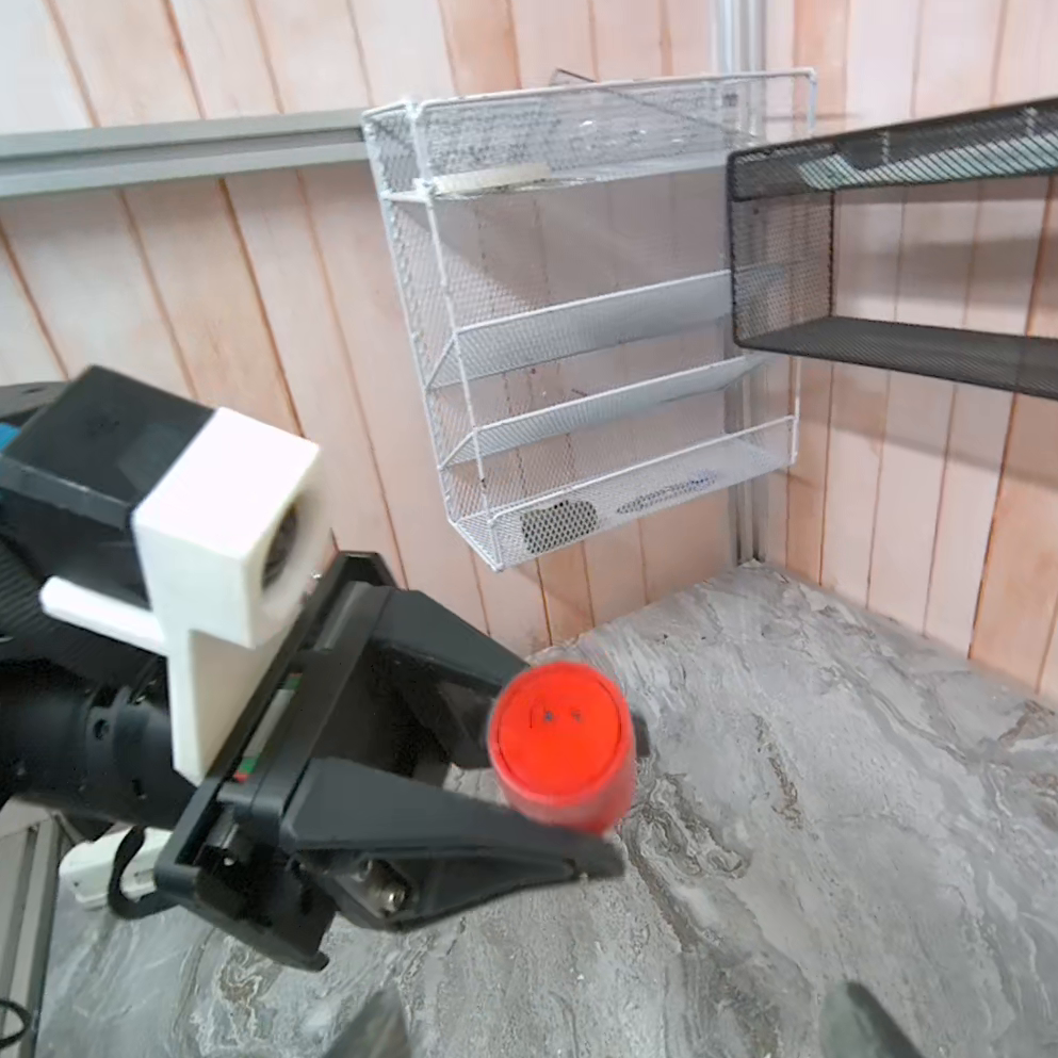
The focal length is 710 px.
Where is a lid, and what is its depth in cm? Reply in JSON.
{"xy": [562, 738], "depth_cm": 15.9}
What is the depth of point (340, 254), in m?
0.581
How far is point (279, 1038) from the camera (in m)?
0.415
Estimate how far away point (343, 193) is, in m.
0.567
